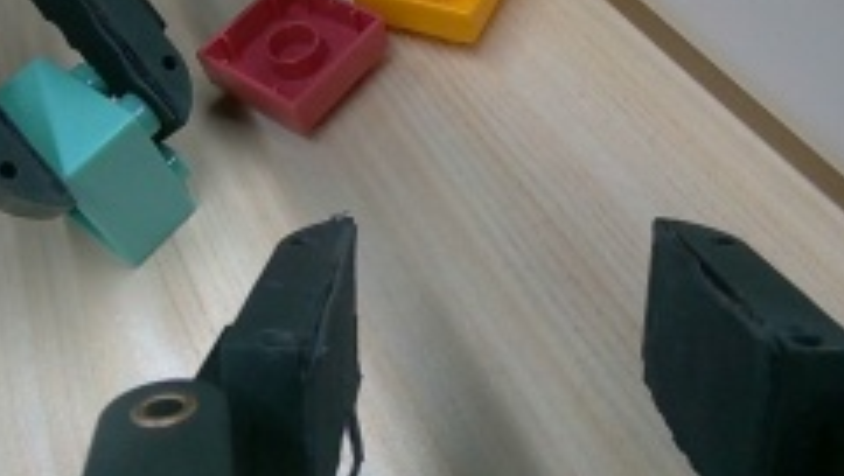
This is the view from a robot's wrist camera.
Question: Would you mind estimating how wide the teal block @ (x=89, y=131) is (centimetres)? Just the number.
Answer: 2.1

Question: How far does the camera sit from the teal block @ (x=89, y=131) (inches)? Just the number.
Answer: 5.6

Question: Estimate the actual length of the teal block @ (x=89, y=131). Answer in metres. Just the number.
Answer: 0.043

